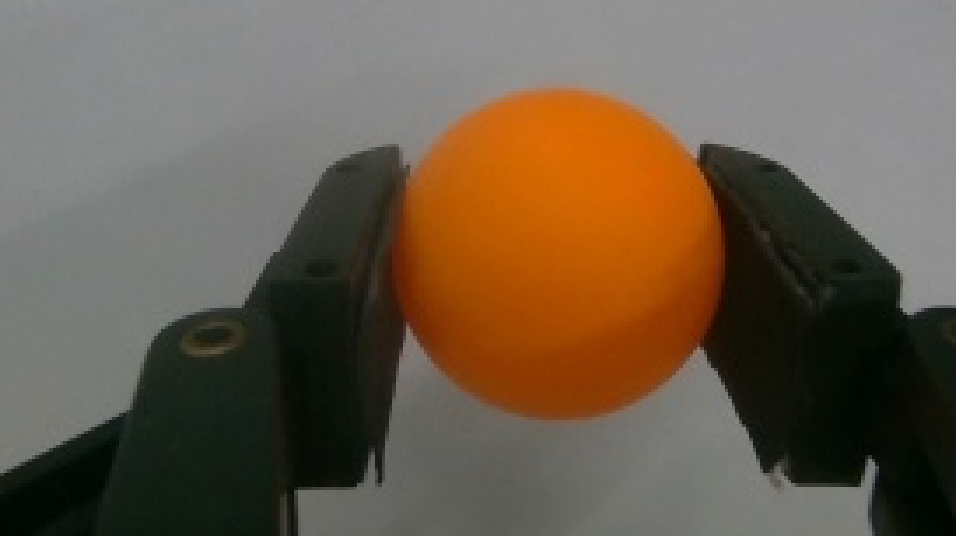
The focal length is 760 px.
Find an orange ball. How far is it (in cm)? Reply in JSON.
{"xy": [562, 229], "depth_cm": 6.9}
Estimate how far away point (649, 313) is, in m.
0.071
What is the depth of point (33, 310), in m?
0.140
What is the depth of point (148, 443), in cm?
5.5
